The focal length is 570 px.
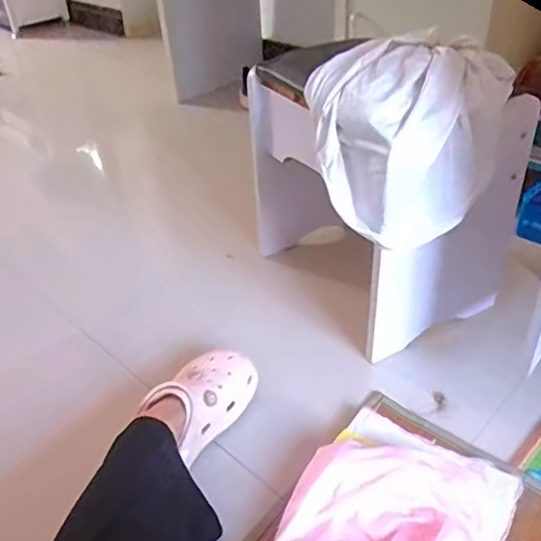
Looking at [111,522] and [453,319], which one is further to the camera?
[453,319]

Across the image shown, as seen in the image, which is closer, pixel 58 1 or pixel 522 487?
pixel 522 487

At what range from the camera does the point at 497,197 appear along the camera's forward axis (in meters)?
0.80

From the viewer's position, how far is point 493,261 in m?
0.87

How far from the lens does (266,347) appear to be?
1.22m

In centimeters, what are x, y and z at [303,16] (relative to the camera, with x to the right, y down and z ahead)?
(10.7, -81.4, 183.2)

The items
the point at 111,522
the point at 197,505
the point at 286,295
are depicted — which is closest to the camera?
the point at 111,522

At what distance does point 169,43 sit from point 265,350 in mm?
989

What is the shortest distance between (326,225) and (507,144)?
447 millimetres

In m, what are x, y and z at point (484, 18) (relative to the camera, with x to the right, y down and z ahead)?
(0.379, -0.446, 1.012)

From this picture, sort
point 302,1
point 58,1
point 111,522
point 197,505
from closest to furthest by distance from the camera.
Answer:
point 111,522, point 197,505, point 302,1, point 58,1

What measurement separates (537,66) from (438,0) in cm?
26.5

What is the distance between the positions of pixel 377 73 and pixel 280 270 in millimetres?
538

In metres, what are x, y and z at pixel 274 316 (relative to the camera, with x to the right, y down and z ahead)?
(0.009, 0.098, 1.208)

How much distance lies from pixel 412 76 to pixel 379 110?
0.06 meters

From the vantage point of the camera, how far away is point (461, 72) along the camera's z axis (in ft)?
2.30

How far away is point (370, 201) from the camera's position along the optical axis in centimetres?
73.1

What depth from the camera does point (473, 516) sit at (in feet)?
2.11

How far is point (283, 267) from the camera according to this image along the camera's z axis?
117.3 centimetres

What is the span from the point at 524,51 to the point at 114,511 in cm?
121.1

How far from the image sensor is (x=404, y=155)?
676 mm

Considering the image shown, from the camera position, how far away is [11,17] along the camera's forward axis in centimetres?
217.5

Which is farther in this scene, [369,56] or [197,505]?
[369,56]
